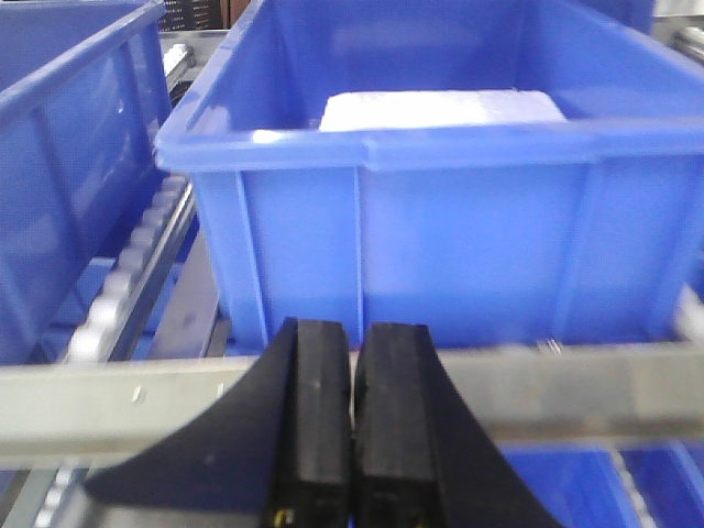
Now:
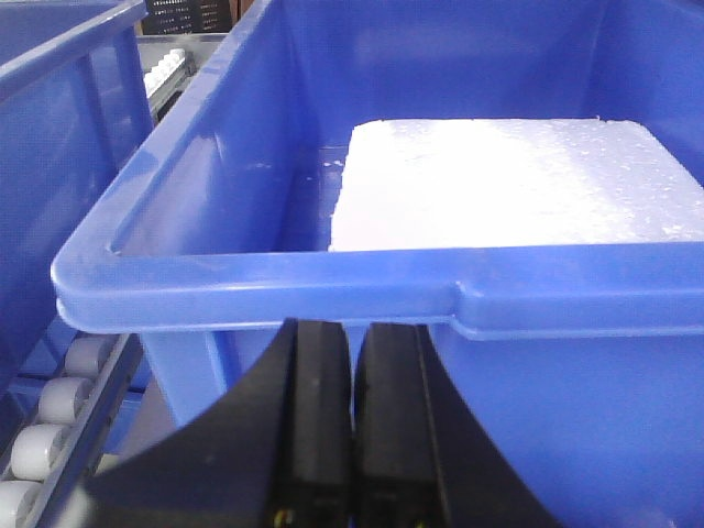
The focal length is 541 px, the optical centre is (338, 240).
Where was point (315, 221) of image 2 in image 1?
hidden
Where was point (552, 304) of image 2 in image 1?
[407, 143]
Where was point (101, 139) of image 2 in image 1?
[135, 106]
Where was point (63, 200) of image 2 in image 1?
[112, 148]
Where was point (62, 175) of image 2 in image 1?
[112, 129]
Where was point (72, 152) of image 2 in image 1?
[117, 113]
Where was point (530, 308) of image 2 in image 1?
[397, 146]
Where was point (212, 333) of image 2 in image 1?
[241, 173]
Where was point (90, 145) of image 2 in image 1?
[129, 110]
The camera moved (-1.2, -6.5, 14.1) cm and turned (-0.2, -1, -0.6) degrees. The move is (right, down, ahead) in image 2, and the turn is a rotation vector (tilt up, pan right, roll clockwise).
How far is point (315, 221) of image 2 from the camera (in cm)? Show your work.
Same point in image 1: hidden, so can't triangulate
Estimated depth ≈ 46.8 cm
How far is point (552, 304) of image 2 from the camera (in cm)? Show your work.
Same point in image 1: (407, 143)
Lens distortion: small
Without the rotation = (407, 143) rotated by (0.2, 1, 0.6) degrees = (418, 142)
Disparity in y = 142 − 304 = -162 px
Pixels from centre = 142 − 240 = -98 px
Depth = (focal length × move down − pixels from centre × move ahead) ÷ disparity = (541 × (-6.5) − (-98) × 14.1) ÷ (-162) = (-3516.5 − (-1381.8)) ÷ (-162) = -2134.7 ÷ (-162) = 13.2 cm
